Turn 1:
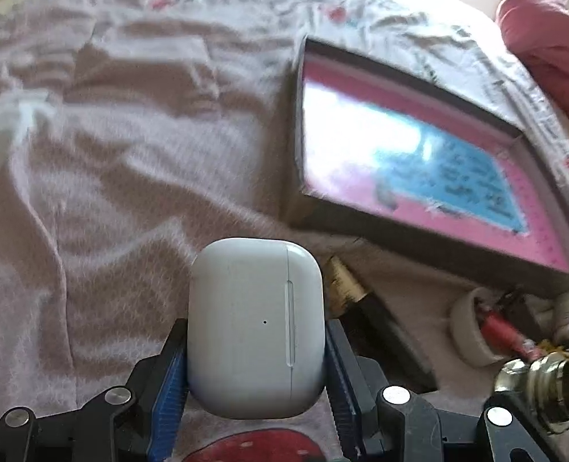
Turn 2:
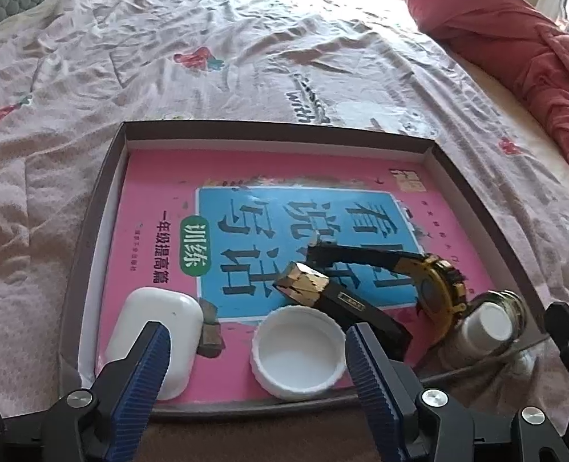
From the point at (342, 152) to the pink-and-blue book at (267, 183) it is 0.090 m.
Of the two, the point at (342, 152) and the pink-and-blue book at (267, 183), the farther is the point at (342, 152).
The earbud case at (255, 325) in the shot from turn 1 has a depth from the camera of 0.100 m.
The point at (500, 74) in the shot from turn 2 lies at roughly 0.793 m from the camera.
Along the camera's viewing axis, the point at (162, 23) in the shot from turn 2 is 0.504 m out.
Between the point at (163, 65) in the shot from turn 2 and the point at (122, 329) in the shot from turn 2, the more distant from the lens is the point at (163, 65) in the shot from turn 2.
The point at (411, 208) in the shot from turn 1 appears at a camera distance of 0.237 m.
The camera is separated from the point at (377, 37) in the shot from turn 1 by 0.469 m.
